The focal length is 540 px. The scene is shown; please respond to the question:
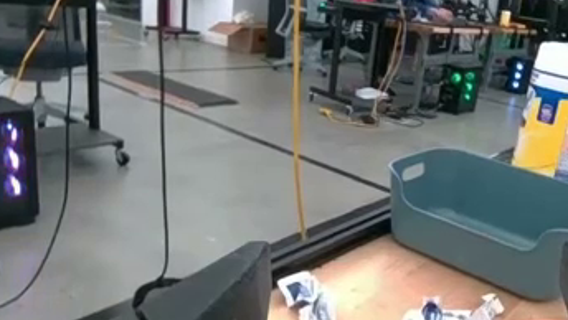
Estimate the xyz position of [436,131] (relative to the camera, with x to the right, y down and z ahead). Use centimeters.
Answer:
(117.8, -22.3, 400.0)

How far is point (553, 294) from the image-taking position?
44.0cm

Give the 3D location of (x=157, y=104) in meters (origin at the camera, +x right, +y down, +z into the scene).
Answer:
(-0.891, -0.399, 4.046)

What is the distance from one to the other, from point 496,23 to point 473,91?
1.997ft

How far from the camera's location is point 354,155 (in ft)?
10.936

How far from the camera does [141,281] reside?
1.939 m

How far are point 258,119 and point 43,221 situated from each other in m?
1.771

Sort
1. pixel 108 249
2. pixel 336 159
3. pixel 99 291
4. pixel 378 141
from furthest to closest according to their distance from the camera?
pixel 378 141 > pixel 336 159 > pixel 108 249 > pixel 99 291

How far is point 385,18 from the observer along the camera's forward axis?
406.7 cm

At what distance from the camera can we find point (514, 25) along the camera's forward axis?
4.327m

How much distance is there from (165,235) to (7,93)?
1601mm

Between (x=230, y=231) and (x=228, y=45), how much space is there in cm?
366.0

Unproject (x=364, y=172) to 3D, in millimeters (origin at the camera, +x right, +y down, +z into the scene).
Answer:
(468, 71, 3060)

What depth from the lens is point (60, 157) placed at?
2887 mm

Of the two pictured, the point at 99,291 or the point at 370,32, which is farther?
the point at 370,32

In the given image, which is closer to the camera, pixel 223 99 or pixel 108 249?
pixel 108 249

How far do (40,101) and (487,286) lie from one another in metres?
2.943

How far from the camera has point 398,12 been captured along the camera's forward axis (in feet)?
13.112

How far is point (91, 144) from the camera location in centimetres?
285.1

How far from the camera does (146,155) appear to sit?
10.090 feet

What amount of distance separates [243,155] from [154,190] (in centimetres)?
65.3

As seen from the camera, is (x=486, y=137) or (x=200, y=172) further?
(x=486, y=137)

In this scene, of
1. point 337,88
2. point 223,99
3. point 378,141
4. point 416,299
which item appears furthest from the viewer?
point 337,88
